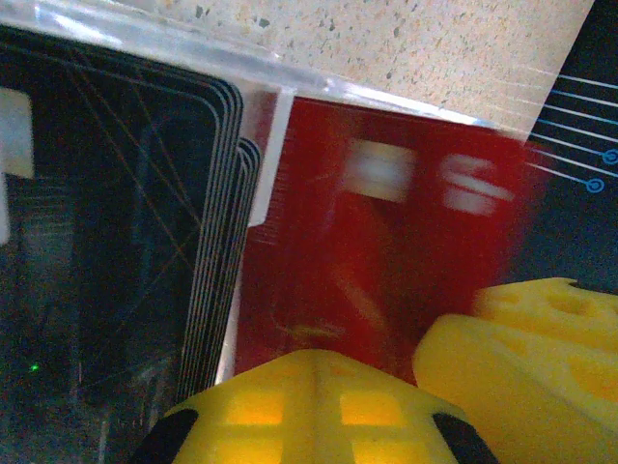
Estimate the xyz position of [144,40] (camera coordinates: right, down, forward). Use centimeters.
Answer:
(-3.7, -4.3, 8.3)

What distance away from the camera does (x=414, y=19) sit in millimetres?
161

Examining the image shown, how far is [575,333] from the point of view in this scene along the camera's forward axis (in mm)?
74

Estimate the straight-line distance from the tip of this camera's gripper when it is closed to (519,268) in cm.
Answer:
53.4

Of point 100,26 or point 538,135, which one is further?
point 538,135

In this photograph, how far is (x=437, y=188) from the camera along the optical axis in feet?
0.28

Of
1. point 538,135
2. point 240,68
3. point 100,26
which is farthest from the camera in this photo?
point 538,135

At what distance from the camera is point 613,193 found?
0.45m

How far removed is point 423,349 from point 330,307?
0.082 feet

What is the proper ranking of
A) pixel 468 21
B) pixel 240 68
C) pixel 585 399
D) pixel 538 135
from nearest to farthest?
pixel 585 399, pixel 240 68, pixel 468 21, pixel 538 135

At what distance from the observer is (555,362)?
6.4 cm

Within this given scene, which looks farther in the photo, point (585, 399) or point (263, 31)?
point (263, 31)

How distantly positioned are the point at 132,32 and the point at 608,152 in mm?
547

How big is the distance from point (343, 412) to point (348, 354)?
3.1 centimetres

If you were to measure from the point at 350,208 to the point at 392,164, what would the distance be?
0.01m

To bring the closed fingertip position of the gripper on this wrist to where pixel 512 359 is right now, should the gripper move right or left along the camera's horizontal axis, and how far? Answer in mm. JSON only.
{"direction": "right", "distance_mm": 34}

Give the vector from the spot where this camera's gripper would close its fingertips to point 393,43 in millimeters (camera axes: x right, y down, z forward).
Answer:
(34, -113, 65)

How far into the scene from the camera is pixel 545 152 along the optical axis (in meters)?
0.49

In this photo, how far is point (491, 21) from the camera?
22.6cm

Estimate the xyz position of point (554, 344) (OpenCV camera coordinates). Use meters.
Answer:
(0.045, 0.021, 0.069)

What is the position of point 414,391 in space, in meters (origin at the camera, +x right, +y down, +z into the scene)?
(0.020, 0.029, 0.069)

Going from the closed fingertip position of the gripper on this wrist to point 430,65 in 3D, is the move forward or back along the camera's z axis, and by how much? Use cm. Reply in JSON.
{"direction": "forward", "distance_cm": 9.8}

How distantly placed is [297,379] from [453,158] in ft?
0.19

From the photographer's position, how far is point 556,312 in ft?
0.26

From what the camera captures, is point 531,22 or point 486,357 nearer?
point 486,357

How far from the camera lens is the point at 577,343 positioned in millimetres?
71

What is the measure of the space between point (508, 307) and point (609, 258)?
0.51 m
